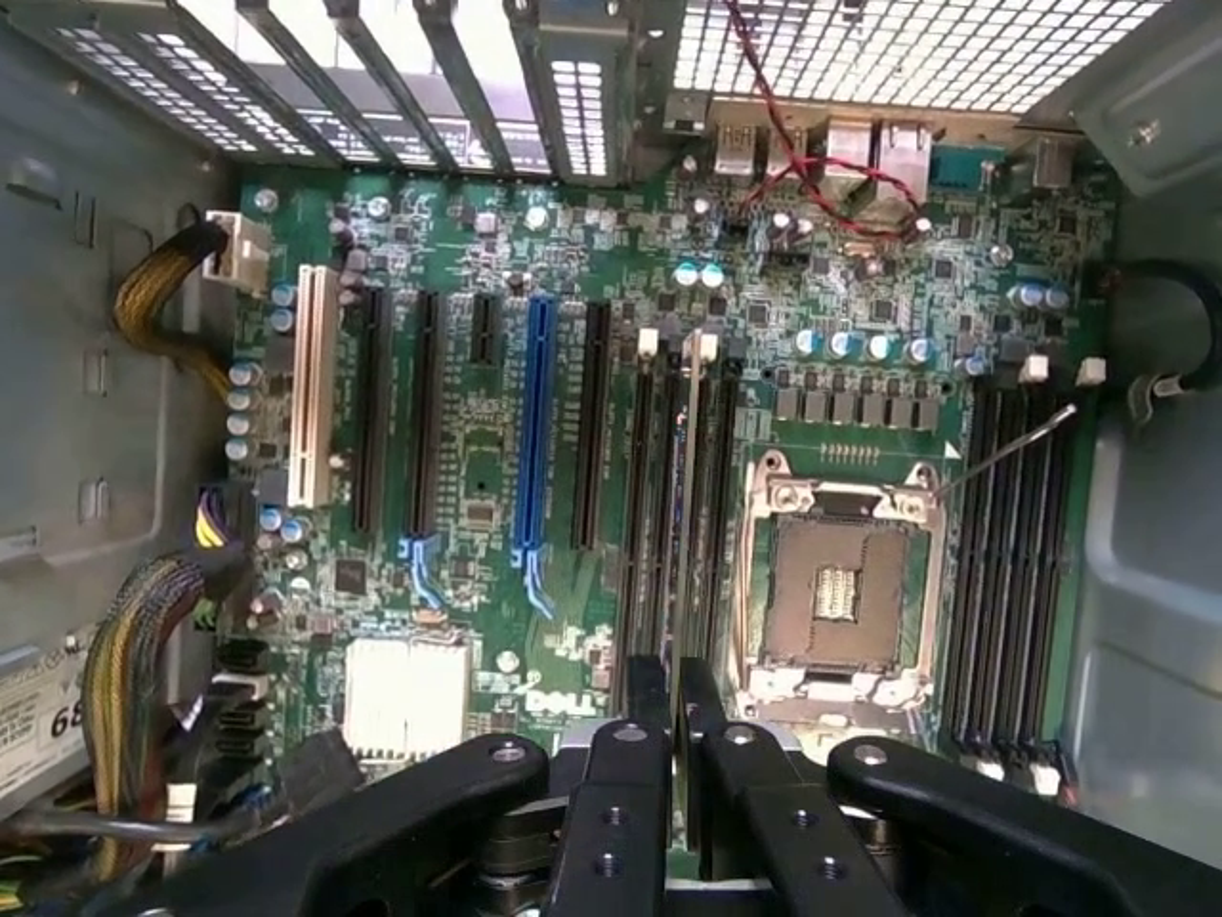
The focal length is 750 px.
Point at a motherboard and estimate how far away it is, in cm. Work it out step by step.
Pixel: (558, 434)
Opposite edges: (231, 473), (985, 448)
Size in pixels = sqrt((985 - 231)^2 + (473 - 448)^2) = 754 px
Physical size ≈ 28.0 cm
Depth = focal length * physical size / size in pixels = 750 * 28.0 / 754 = 27.9 cm
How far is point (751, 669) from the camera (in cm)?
28.1
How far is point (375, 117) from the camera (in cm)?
22.8
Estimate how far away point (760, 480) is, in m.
0.279
